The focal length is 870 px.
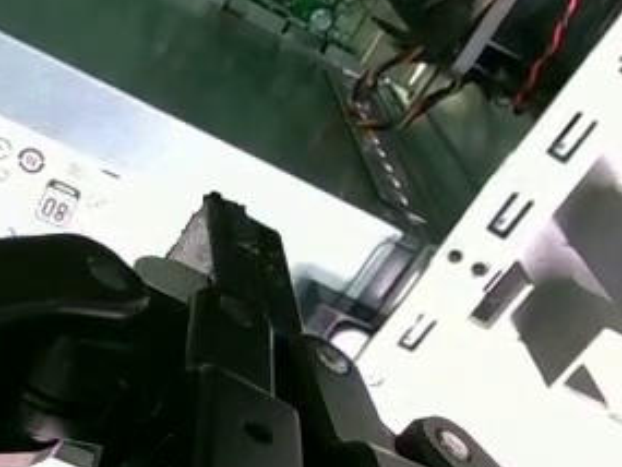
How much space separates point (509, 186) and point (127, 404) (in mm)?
127

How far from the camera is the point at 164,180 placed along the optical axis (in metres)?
0.215

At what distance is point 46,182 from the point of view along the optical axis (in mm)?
211

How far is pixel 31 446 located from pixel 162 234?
0.380 ft

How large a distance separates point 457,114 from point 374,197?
0.056 meters

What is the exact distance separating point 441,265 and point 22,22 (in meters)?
0.118

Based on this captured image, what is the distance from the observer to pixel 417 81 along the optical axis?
30.7 cm

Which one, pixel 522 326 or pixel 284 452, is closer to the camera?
pixel 284 452

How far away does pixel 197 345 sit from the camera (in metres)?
0.109

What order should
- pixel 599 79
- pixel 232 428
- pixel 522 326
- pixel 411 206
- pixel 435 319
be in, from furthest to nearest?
pixel 522 326 → pixel 411 206 → pixel 435 319 → pixel 599 79 → pixel 232 428

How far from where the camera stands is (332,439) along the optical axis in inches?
4.20

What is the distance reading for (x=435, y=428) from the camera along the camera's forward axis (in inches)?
4.77

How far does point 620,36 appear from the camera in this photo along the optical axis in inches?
7.70

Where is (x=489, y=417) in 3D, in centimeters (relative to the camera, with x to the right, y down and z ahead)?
(9.2, 9.6, 46.3)

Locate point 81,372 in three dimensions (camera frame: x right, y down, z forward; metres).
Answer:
(-0.029, 0.018, 0.106)

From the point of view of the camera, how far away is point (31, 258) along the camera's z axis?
0.352 feet

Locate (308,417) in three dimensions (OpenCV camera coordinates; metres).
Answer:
(0.000, 0.024, 0.113)

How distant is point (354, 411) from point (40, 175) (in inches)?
4.91

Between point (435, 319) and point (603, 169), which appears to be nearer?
point (435, 319)

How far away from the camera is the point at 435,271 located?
21.9cm

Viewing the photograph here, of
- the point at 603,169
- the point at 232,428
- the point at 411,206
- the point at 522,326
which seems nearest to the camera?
the point at 232,428

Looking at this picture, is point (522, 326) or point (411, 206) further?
point (522, 326)

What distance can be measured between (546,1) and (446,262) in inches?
2.46
